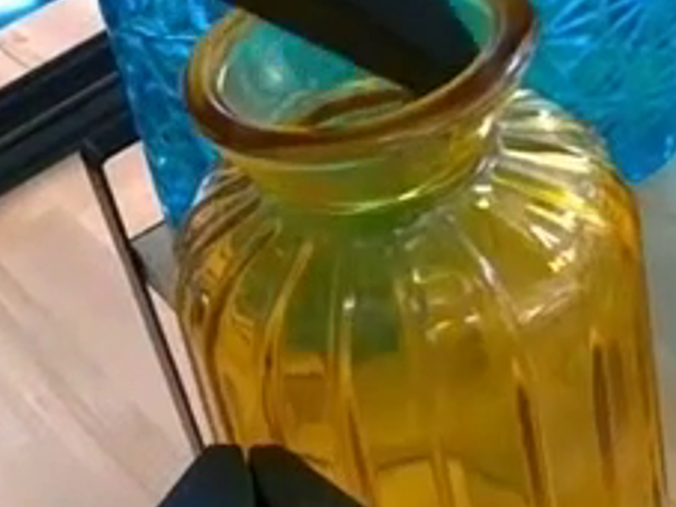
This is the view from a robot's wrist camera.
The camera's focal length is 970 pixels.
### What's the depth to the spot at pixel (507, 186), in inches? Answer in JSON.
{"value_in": 4.3}

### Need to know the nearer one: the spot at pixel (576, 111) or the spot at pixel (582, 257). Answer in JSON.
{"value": "spot at pixel (582, 257)"}

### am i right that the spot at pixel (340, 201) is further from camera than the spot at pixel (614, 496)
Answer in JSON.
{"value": false}

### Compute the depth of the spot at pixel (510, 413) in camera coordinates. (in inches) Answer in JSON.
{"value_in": 4.4}

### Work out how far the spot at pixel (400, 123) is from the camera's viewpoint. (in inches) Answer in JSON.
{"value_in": 3.8}

